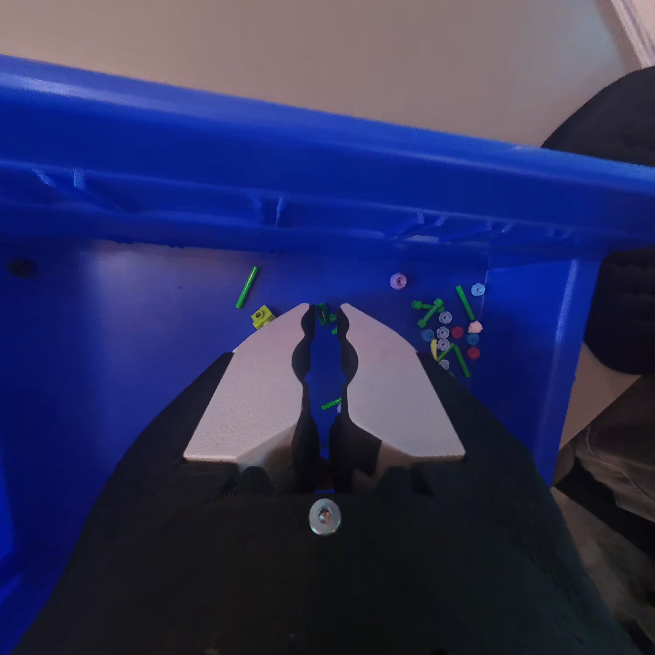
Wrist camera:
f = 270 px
(1) Am I right that the point at x=173, y=369 is closer to the camera than the blue bin near x=319, y=170, or not?
Solution: no
(2) Please give distance of the blue bin near x=319, y=170 from the green rod near x=246, y=292. Answer in cm.
Solution: 9.4
(3) How far away from the viewer does the green rod near x=246, y=292 sit? Answer in cm.
Solution: 14.2
(4) What is the distance between the point at x=388, y=343 and the point at x=58, y=622, measured point to point? Answer in cm.
Solution: 9.3
(5) What is the depth value of the point at x=24, y=151? Answer in cm.
Solution: 5.4
(6) Depth order question: does the point at x=275, y=80 come after the point at x=576, y=398 going away from the camera?
Solution: no
(7) What's the camera depth reading for the point at x=241, y=22? Answer in cm.
Solution: 12.7
